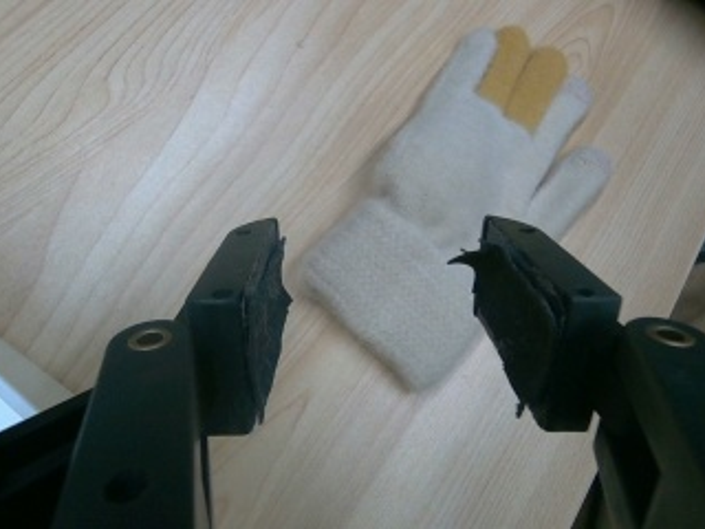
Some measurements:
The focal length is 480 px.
camera proximity the point at x=523, y=42 vs the point at x=463, y=468: the point at x=463, y=468
depth at the point at x=501, y=450: 8.1 inches
range to the point at x=289, y=195: 8.6 inches
